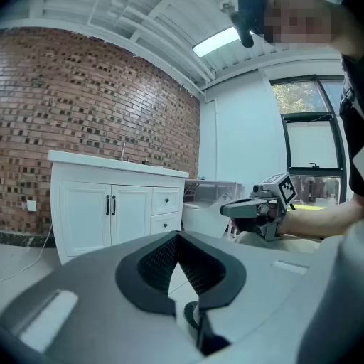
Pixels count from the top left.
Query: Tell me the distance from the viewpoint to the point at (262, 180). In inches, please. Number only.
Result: 49.2
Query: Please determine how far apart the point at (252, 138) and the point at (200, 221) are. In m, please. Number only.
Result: 1.386
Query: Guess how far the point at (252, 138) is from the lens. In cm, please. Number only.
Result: 135.0
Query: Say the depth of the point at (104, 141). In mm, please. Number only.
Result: 868
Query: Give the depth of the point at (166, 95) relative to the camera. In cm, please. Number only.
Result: 138.5
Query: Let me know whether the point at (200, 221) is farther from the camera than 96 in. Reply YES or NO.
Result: NO
